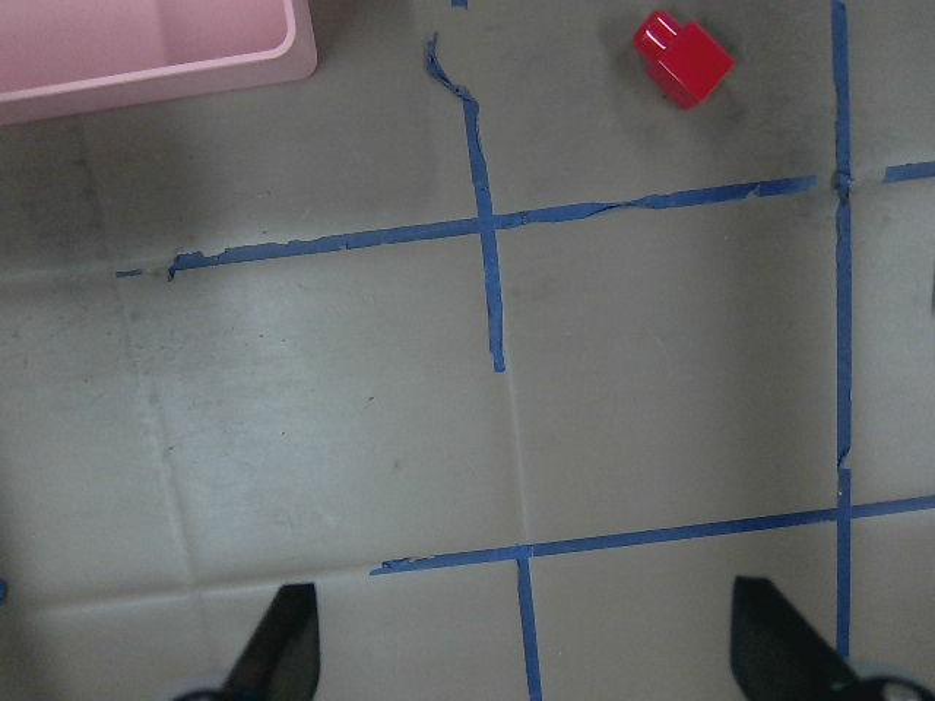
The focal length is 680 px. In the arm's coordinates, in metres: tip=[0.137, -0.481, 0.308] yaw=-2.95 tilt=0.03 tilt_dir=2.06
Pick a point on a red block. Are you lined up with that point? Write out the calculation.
Red block: pixel (690, 64)
Going straight down, the gripper lands at: (484, 368)
Offset right in the picture ≈ 0.125 m
Offset up in the picture ≈ 0.189 m
Picture right, in the arm's axes = (cos(yaw), sin(yaw)) = (cos(-2.95), sin(-2.95)) = (-0.982, -0.190)
Picture up, in the arm's axes = (-sin(yaw), cos(yaw)) = (0.190, -0.982)
Move = offset right × picture right + offset up × picture up = 0.125 × (-0.982, -0.190) + 0.189 × (0.190, -0.982) = (-0.087, -0.209) m
Target = tip + move = (0.137, -0.481) + (-0.087, -0.209) = (0.050, -0.690) m
Distance to move = √((-0.087)² + (-0.209)²) = 0.226 m
Lined up (within 0.02 m)? 0.226 ≥ 0.02, so no
